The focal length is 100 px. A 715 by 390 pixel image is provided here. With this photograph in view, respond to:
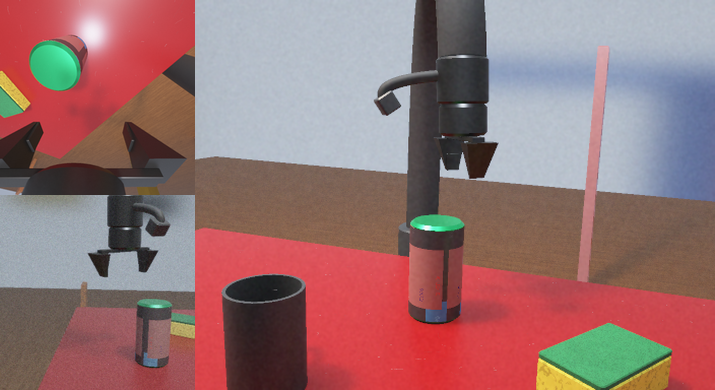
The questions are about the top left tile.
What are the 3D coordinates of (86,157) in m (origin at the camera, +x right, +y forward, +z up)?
(-0.191, 1.703, -0.994)

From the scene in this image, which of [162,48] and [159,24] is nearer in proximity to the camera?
[159,24]

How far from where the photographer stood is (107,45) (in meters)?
0.223

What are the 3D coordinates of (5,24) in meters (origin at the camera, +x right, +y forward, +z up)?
(-0.186, 0.199, 0.148)

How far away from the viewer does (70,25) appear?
202mm

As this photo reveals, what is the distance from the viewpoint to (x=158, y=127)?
1271 millimetres

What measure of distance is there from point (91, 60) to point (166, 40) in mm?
161

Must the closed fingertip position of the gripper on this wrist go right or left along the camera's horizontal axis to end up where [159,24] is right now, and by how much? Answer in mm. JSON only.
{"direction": "right", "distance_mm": 135}

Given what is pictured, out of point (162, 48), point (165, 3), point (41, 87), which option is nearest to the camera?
point (165, 3)

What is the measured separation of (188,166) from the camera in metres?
1.807

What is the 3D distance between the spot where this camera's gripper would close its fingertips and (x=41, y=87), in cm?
22.6

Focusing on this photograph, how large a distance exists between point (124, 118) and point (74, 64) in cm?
115.3

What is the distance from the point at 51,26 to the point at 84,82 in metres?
0.138

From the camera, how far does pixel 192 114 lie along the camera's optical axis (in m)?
1.151

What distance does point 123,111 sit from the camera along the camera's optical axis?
113.1 centimetres

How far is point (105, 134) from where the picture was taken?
136.1 cm

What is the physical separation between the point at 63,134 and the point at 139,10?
418 millimetres

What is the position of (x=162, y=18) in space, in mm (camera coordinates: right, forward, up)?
(120, 198, 148)

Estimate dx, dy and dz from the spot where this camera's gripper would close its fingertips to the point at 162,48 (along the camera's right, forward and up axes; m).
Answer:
(0.153, 0.115, 0.137)

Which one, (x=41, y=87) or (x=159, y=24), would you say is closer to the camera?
(x=159, y=24)

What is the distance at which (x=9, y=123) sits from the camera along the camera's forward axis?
36.4cm

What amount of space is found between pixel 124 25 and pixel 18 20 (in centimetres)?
20.9

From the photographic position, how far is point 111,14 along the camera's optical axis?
19.4 centimetres

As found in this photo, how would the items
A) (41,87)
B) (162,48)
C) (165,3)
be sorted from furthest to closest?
(41,87) > (162,48) > (165,3)

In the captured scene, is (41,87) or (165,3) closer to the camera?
(165,3)

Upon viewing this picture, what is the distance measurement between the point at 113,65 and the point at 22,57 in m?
0.214
